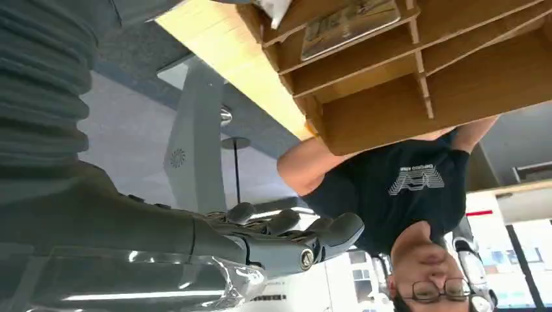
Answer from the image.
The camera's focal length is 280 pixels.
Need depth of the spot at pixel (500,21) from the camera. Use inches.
7.7 in
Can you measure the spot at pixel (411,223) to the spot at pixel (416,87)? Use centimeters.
64.3 cm
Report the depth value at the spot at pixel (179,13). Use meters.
0.266 m
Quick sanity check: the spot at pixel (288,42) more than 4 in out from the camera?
yes
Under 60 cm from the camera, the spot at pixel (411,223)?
no
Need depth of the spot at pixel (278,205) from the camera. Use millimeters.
5437 mm
